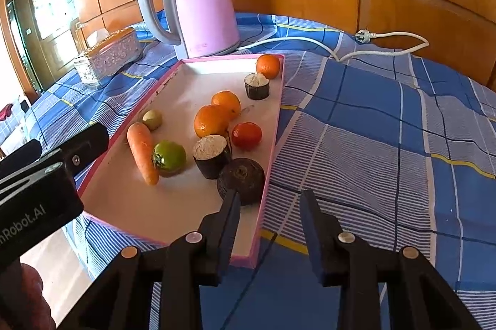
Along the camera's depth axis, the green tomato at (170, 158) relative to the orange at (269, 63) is closer.
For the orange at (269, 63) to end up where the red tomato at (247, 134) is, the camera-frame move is 2.1 cm to the left, 10.5 cm down and 9.5 cm back.
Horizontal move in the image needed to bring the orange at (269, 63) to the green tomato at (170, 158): left.
